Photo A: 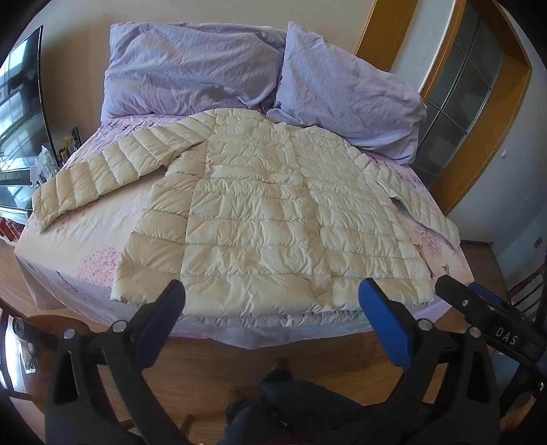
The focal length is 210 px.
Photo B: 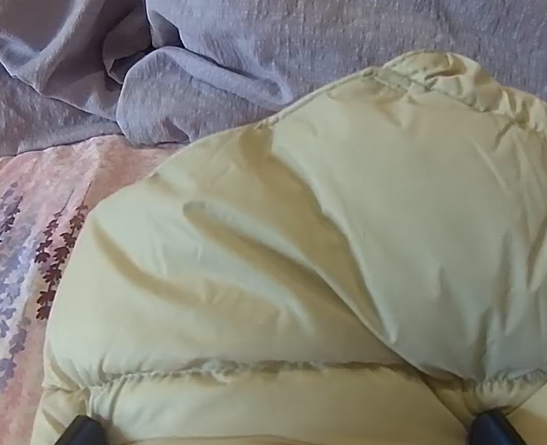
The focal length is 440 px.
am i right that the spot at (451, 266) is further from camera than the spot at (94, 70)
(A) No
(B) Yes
A
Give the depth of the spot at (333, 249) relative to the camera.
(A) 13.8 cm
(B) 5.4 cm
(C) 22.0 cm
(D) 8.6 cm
D
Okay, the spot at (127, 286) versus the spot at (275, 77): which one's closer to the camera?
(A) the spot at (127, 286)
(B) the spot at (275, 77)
A
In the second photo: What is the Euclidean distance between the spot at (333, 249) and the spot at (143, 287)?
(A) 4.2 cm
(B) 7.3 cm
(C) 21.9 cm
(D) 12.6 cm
A
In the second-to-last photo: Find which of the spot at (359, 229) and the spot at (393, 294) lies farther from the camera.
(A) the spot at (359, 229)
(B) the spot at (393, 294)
A
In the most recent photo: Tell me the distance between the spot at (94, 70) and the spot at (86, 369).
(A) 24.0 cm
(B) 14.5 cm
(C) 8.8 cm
A
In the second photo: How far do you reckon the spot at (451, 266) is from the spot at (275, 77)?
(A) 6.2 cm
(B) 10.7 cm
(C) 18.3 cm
C
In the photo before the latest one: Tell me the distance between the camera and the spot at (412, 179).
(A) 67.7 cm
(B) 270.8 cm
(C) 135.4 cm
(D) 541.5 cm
A
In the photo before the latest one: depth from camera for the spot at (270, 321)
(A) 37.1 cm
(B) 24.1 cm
B
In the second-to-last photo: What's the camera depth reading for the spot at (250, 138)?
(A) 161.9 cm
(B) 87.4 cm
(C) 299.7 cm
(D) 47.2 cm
D
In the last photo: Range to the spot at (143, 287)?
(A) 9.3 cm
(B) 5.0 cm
A
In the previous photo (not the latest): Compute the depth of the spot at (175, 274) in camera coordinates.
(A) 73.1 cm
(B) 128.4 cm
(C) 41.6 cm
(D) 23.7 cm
D
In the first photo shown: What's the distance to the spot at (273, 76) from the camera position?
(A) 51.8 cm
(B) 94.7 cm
A
